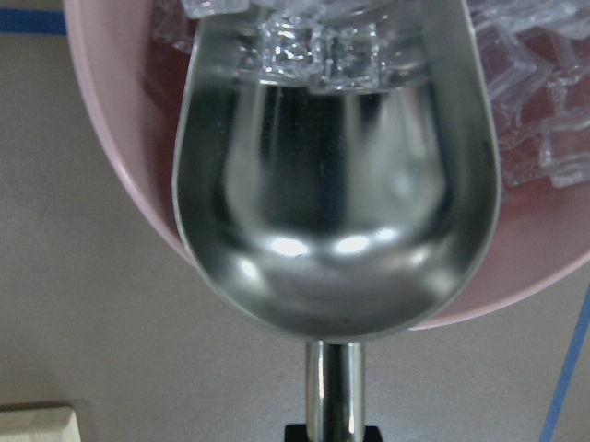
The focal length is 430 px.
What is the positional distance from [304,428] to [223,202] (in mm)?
74

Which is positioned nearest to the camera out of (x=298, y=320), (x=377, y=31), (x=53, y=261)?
(x=298, y=320)

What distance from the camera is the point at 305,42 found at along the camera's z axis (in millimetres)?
145

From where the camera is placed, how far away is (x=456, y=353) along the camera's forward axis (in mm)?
288

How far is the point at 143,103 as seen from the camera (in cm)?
14.1

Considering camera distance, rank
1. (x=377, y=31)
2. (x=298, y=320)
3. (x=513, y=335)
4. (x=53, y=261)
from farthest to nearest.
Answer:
1. (x=513, y=335)
2. (x=53, y=261)
3. (x=377, y=31)
4. (x=298, y=320)

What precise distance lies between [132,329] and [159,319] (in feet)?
0.054

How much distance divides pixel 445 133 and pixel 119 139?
103 millimetres

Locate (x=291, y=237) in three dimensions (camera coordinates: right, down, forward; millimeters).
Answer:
(-1, 6, 141)

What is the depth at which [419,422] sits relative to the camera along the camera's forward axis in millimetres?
306

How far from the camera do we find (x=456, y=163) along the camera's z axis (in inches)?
5.46

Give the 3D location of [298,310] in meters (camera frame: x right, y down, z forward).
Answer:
(0.001, 0.027, 0.125)

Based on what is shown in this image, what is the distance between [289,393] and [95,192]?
0.568 ft

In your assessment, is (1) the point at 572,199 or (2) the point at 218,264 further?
(1) the point at 572,199

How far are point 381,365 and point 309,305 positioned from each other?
17.9cm

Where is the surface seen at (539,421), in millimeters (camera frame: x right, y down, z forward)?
(186, 154, 324)

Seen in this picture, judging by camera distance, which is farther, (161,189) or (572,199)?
(572,199)

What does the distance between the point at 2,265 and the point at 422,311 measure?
0.707ft

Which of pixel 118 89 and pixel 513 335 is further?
pixel 513 335

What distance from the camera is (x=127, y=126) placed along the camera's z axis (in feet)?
0.427

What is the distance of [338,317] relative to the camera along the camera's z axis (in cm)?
12.3

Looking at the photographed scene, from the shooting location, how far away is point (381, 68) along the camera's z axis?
14.7 cm

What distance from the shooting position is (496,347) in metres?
0.292
